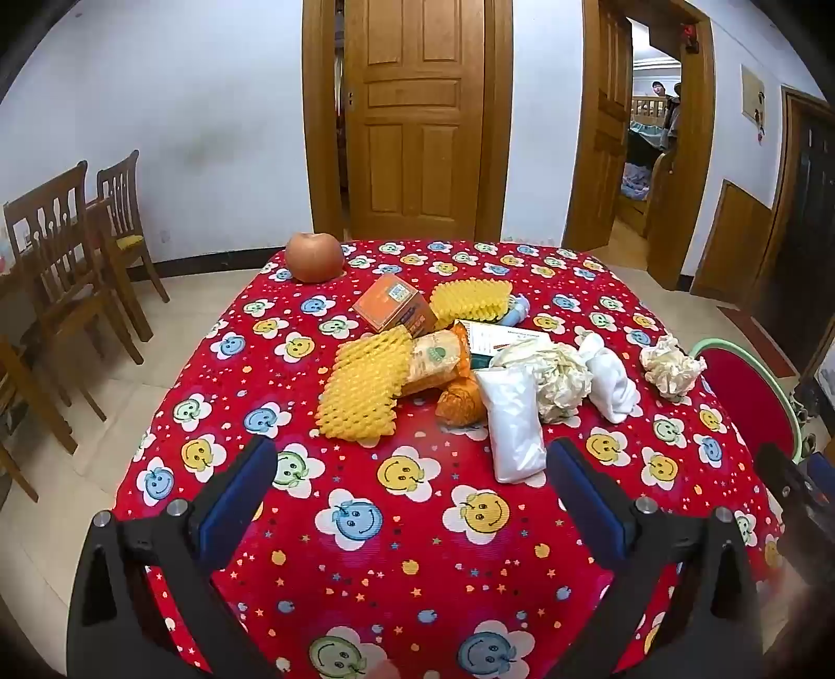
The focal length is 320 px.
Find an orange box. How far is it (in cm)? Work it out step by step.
Position in the image: (390, 303)
Opposite edges: (377, 332), (418, 291)
Size in the image = √((418 − 377)² + (332 − 291)²) = 58 px
Physical size ≈ 4.4 cm
Depth = focal length × physical size / size in the image = 320 × 4.4 / 58 = 24.3 cm
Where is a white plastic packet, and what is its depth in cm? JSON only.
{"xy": [509, 390], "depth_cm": 17.5}
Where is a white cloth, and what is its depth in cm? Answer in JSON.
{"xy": [613, 395], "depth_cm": 20.4}
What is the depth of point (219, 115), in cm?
111.6
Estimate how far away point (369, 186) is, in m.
1.735
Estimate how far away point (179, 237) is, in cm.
156.5
